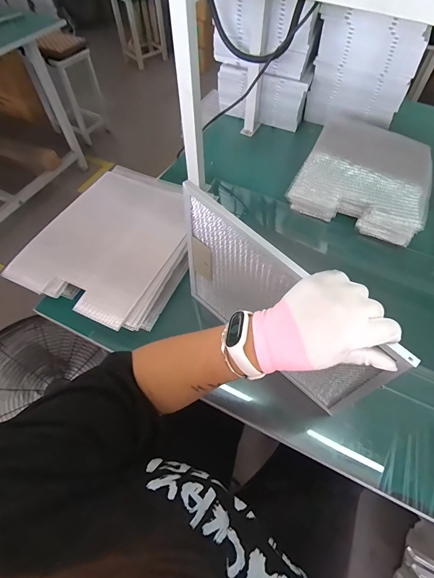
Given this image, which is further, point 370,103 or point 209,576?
point 370,103

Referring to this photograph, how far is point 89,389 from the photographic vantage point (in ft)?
1.134

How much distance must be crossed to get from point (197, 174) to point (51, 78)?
131.9 cm

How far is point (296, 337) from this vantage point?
0.293m

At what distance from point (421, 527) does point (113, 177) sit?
52.03 inches

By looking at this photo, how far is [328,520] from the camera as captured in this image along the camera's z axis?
1.919 ft

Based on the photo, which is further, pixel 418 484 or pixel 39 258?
pixel 418 484

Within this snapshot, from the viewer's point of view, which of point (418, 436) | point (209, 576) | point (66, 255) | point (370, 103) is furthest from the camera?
point (418, 436)

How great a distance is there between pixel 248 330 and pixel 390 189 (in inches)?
21.98

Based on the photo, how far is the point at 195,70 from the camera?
54.2 centimetres

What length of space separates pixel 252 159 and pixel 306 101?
0.235 metres

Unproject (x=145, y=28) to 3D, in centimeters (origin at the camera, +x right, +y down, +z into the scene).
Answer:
(-51.1, -189.0, 222.7)

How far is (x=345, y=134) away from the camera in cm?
76.5

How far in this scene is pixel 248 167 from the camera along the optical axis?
1045mm

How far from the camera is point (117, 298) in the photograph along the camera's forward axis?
800 mm

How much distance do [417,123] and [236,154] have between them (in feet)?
2.100

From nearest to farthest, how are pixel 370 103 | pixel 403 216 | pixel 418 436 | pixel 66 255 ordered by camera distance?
pixel 403 216, pixel 66 255, pixel 370 103, pixel 418 436

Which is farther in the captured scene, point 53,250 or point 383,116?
point 383,116

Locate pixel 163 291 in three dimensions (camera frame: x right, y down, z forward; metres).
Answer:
(-0.101, 0.004, 0.607)

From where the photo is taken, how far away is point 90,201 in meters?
0.703

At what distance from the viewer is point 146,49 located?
7.473 feet

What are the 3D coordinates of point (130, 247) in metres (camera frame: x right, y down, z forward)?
(-0.209, -0.105, 0.778)

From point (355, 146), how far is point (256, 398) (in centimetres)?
65.1
